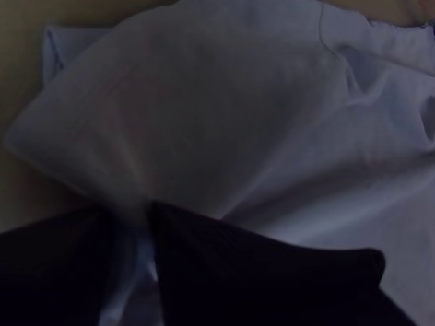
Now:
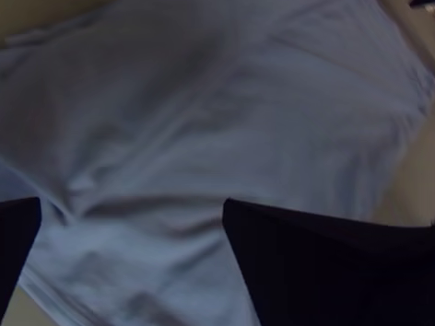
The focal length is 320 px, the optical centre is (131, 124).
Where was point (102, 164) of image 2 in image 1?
moved
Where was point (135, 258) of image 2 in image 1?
out of view
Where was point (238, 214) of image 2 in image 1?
on the gripper
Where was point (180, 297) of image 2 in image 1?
out of view
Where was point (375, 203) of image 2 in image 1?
out of view
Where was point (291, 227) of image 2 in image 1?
on the gripper
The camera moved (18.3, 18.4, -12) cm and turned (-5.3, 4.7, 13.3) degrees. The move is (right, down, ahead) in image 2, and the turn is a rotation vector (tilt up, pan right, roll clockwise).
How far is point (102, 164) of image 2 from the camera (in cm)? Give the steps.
In image 1: it moved, so can't triangulate
Depth by eye: about 19.9 cm
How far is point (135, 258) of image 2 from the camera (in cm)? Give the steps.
In image 1: out of view, so can't triangulate
Depth by eye: about 18.5 cm
